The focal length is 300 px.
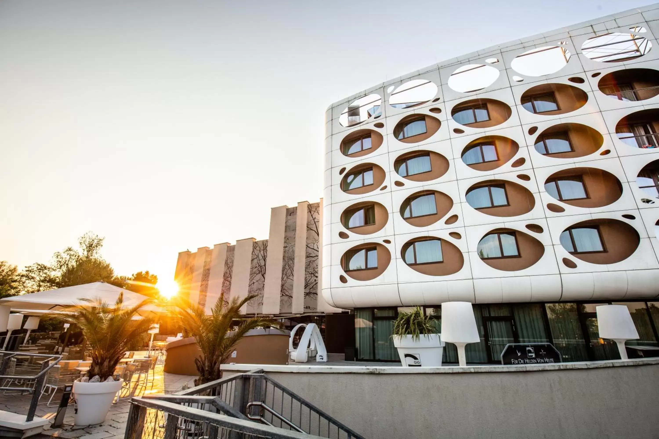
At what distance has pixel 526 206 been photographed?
15.5m

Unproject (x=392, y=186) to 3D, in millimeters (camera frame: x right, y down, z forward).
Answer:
(3857, -2032, 18125)

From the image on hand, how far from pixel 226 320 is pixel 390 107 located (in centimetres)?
1712

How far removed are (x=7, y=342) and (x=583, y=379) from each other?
2359cm

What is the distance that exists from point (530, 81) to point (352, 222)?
522 inches

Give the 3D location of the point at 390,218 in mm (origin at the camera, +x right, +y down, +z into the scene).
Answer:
(3581, -45, 17500)

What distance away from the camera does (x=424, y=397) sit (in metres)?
6.34

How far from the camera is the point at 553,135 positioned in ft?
54.6

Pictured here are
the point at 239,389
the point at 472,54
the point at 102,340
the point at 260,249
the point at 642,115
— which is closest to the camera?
the point at 239,389

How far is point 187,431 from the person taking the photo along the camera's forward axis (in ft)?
10.4

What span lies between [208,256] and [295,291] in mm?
14719

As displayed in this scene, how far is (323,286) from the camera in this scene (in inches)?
717

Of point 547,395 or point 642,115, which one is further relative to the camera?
point 642,115

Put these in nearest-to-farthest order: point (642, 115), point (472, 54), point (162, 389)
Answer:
point (162, 389)
point (642, 115)
point (472, 54)

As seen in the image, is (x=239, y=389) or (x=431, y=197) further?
(x=431, y=197)

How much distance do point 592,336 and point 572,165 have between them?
826 centimetres

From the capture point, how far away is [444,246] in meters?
16.2

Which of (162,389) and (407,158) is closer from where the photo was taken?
(162,389)

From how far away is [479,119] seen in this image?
17953mm

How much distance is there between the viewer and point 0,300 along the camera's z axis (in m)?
10.7

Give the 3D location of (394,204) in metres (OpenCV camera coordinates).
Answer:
(3.89, -0.87, 17.72)

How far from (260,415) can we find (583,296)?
1509cm

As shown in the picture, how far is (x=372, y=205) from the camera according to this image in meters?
19.0
